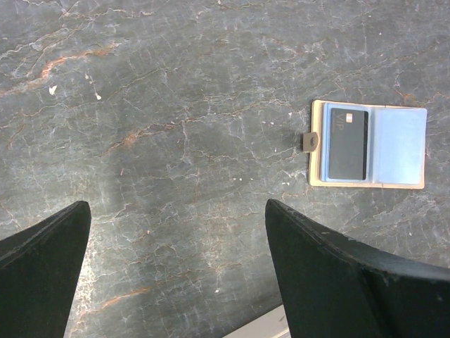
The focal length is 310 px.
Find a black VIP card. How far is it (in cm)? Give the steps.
Position in the image: (348, 135)
Edges: (346, 179), (349, 109)
Size in pixels = sqrt((349 - 346)^2 + (179 - 109)^2) = 70 px
Real size ≈ 8.5 cm
Depth = focal length * real size / size in pixels = 310 * 8.5 / 70 = 37.6 cm
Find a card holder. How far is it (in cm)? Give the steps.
Position in the image: (367, 153)
Edges: (363, 187), (366, 105)
Size in pixels = sqrt((366 - 363)^2 + (187 - 105)^2) = 82 px
Real size ≈ 10.2 cm
Depth = focal length * real size / size in pixels = 310 * 10.2 / 82 = 38.6 cm
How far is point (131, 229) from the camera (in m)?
0.336
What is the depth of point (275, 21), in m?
0.364
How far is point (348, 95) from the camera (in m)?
0.381
